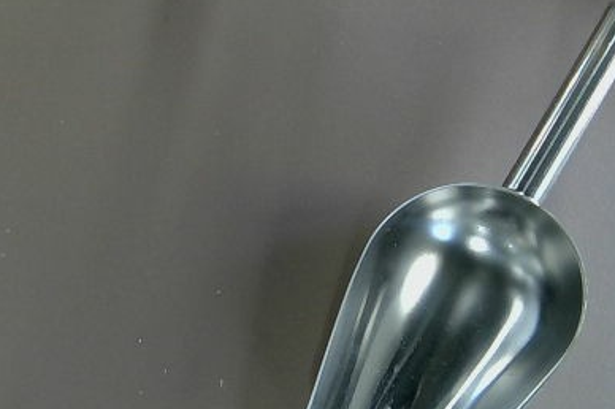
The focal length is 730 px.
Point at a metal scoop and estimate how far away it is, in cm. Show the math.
Position in the image: (462, 313)
Endpoints: (423, 194), (584, 301)
Apparent size = √((584 - 423)² + (301 - 194)²) = 193 px
True size ≈ 8.1 cm
Distance from the camera = focal length · true size / apparent size = 730 · 8.1 / 193 = 30.6 cm
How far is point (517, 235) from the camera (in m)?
0.317
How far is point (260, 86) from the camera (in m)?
0.360
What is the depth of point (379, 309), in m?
0.322
